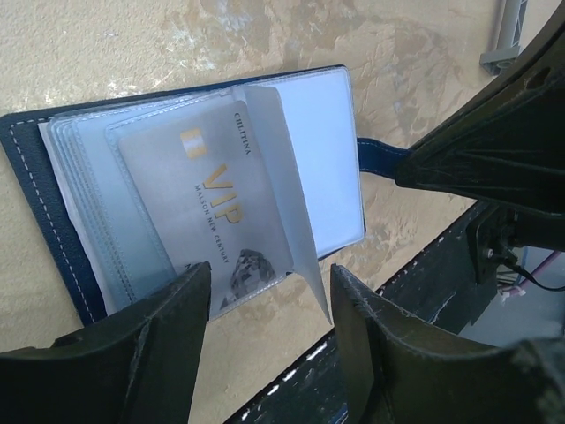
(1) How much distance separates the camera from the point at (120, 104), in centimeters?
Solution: 12.5 centimeters.
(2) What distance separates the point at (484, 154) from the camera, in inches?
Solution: 6.3 inches.
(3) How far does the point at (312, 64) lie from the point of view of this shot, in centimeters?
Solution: 18.9 centimeters.
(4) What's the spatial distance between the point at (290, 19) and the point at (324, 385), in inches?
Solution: 8.7 inches.
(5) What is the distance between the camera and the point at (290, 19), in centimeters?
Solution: 17.6 centimeters.
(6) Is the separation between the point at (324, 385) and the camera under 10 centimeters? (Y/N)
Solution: N.
